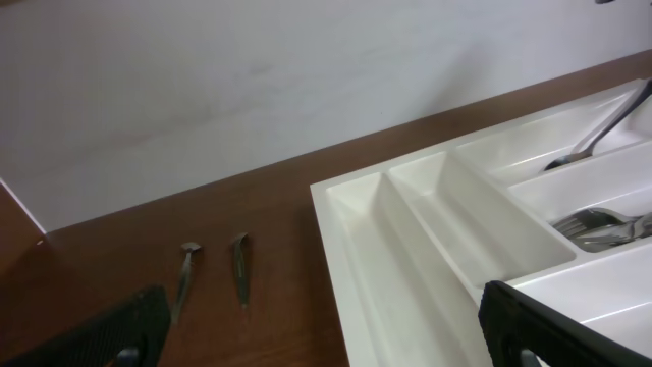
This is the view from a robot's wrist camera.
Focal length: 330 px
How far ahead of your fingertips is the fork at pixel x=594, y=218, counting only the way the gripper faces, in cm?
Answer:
18.2cm or so.
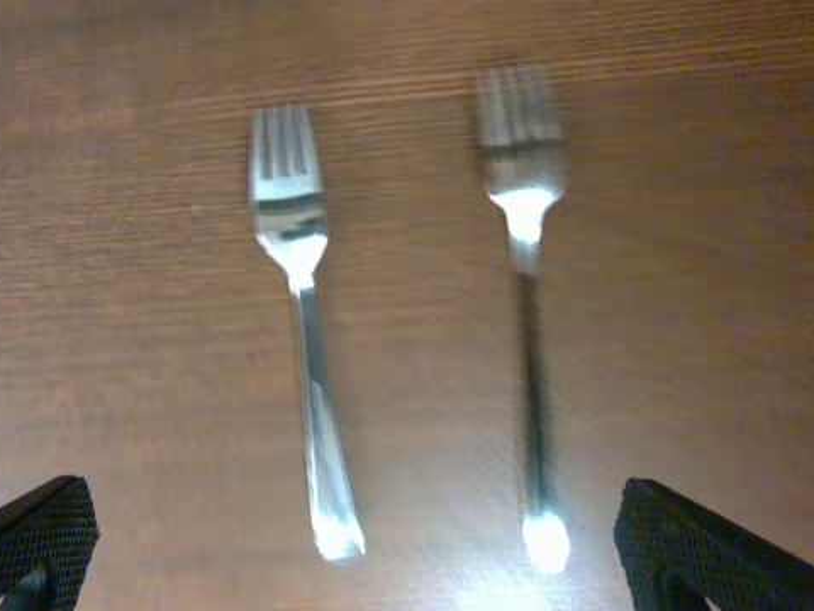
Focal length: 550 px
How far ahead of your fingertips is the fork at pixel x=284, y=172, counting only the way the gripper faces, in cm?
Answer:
14.3cm or so.
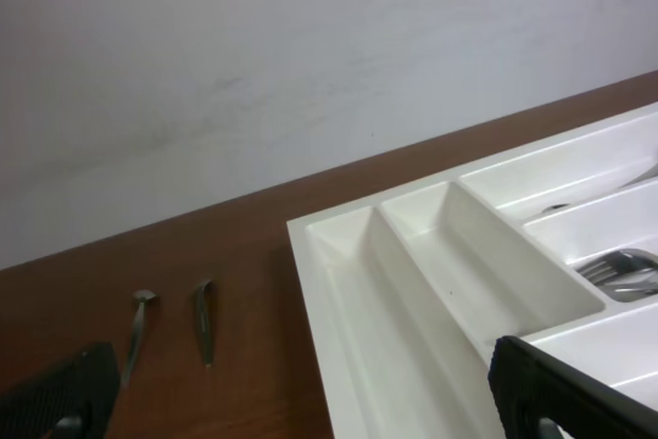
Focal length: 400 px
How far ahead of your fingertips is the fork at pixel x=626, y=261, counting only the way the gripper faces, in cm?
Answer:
18.2cm or so.
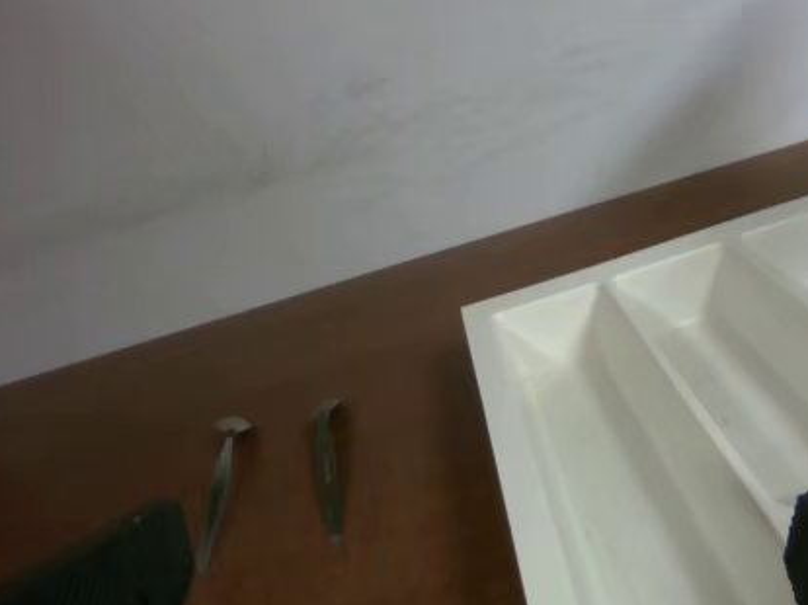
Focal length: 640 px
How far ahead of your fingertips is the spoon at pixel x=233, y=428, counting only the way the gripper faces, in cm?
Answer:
29.4cm or so.
